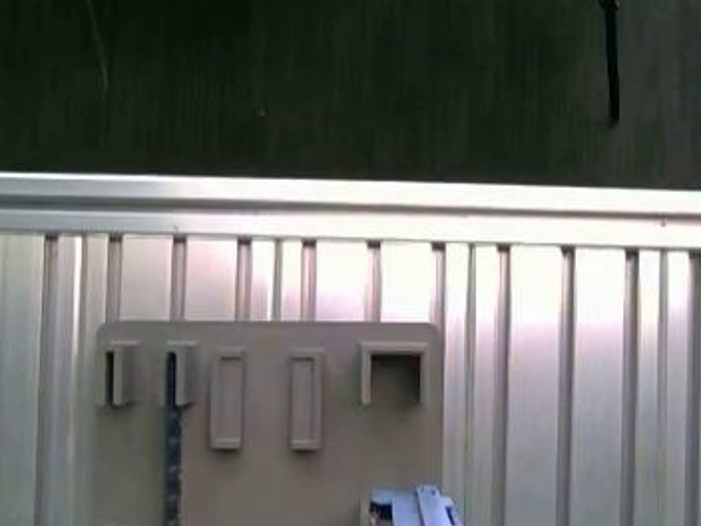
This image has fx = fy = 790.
how far away is the grey fixture plate seen at (x=273, y=503) from the camera in this shot
[A] 46 cm [B] 26 cm
[A] 46 cm
Distance from camera to the point at (x=174, y=48): does it exceed 260 cm?
[A] Yes [B] No
[B] No
How far is the point at (x=112, y=459) from me, looking through this camera?
[A] 67 cm [B] 46 cm
[B] 46 cm
